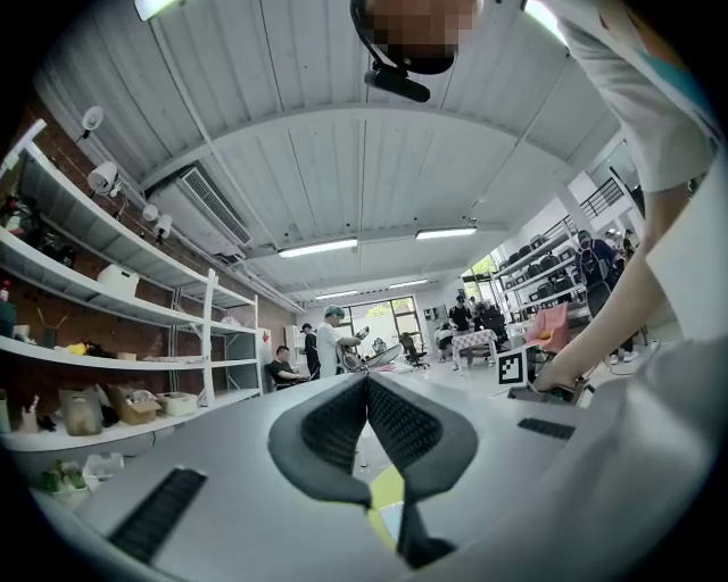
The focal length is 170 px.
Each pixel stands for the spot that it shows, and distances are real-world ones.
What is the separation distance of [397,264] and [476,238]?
200.4 centimetres

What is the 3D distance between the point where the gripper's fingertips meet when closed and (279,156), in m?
2.068

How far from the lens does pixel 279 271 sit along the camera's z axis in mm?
3591

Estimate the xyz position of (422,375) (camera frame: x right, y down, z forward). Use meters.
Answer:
(1.388, 2.027, 3.654)

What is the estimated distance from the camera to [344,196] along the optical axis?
81.70 inches

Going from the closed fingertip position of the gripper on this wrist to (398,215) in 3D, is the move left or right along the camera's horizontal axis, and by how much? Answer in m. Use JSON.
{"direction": "right", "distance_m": 0.561}

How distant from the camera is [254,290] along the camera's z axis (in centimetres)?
338.1

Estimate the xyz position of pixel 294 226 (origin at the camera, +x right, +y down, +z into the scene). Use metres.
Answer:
(-1.053, -0.956, 2.428)

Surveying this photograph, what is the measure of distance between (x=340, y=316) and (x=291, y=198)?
1.588 m

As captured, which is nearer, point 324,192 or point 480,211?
point 324,192

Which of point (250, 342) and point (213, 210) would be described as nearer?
point (213, 210)

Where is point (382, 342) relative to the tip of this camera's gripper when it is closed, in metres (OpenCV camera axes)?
(0.580, 1.558, 4.907)

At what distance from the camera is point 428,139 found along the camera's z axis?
1416mm

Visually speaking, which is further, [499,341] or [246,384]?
[499,341]

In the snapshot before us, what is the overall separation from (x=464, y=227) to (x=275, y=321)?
4.742 m

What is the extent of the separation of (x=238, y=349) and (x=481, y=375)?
409.8cm

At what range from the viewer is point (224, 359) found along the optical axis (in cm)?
205.9

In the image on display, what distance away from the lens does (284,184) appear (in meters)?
1.712

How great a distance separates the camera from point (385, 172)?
1808 millimetres

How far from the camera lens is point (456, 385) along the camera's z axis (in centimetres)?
249.2

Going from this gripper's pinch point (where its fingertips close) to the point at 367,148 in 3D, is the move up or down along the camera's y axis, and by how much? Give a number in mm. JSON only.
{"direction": "up", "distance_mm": 1529}

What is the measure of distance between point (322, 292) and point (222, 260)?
9.684 feet

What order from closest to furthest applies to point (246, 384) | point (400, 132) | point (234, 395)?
point (400, 132) < point (234, 395) < point (246, 384)

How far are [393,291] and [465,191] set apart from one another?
12.051ft

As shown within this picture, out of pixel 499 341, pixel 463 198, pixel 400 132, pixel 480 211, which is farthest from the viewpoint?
pixel 499 341

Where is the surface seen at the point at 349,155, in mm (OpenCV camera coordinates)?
(-142, -1426, 1545)

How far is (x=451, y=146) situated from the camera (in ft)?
4.871
